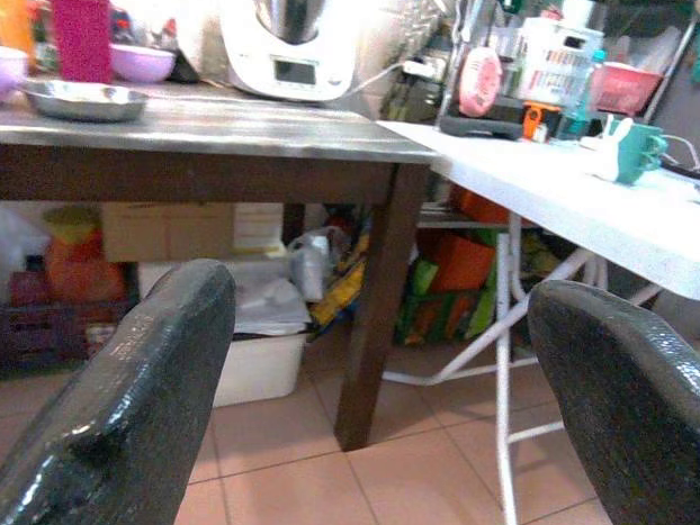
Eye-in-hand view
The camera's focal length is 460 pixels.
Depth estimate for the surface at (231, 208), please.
~1.15 metres
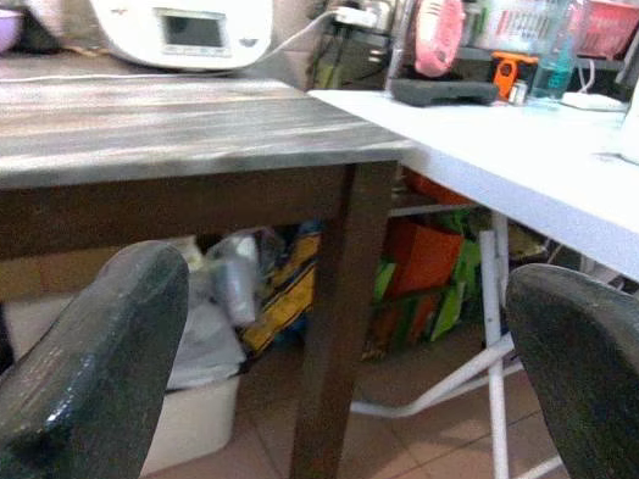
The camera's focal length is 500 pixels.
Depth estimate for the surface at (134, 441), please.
~0.07 metres
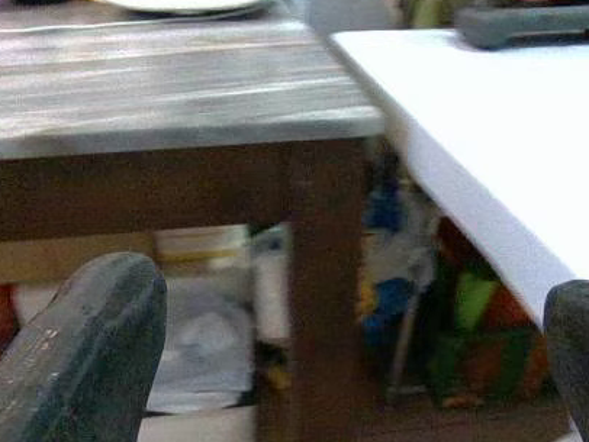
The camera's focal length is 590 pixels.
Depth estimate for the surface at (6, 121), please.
~0.41 metres
